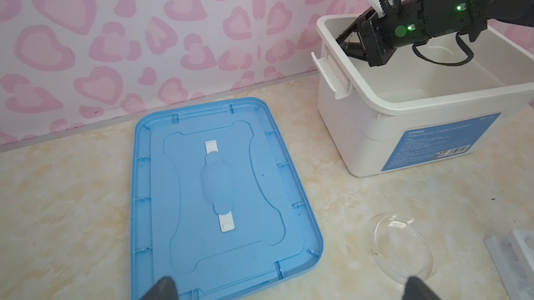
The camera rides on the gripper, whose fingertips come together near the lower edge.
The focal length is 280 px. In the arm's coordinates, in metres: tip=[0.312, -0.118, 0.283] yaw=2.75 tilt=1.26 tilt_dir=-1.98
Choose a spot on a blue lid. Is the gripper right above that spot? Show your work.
Blue lid: pixel (223, 187)
Spot straight below the gripper: below the picture
Error right in the picture ≈ -0.073 m
Error up in the picture ≈ 0.225 m
Picture right, in the arm's axes = (cos(yaw), sin(yaw)) = (cos(2.75), sin(2.75)) = (-0.924, 0.382)
Picture up, in the arm's axes = (-sin(yaw), cos(yaw)) = (-0.382, -0.924)
Move = error right × picture right + error up × picture up = -0.073 × (-0.924, 0.382) + 0.225 × (-0.382, -0.924) = (-0.018, -0.236) m
Goal = tip + move = (0.312, -0.118) + (-0.018, -0.236) = (0.294, -0.354) m
Distance to move = √((-0.018)² + (-0.236)²) = 0.237 m
Lined up (within 0.02 m)? 0.237 ≥ 0.02, so no
